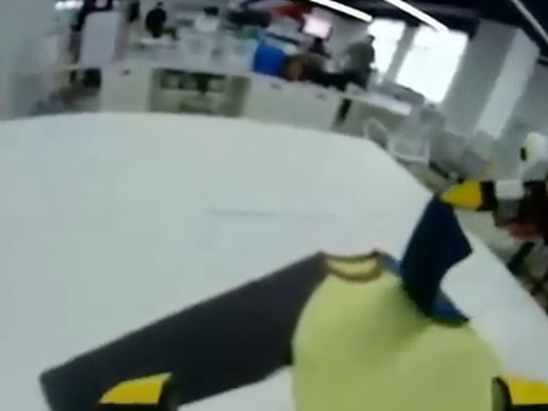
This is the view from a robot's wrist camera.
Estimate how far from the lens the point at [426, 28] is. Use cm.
Looks like 528.6 centimetres.
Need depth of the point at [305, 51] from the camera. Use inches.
Approximately 172.2 inches.
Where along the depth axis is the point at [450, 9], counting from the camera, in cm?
Depth: 396.7 centimetres.
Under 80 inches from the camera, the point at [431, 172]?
No.
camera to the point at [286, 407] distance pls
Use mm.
The depth is 280 millimetres.
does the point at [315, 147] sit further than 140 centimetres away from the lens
No.
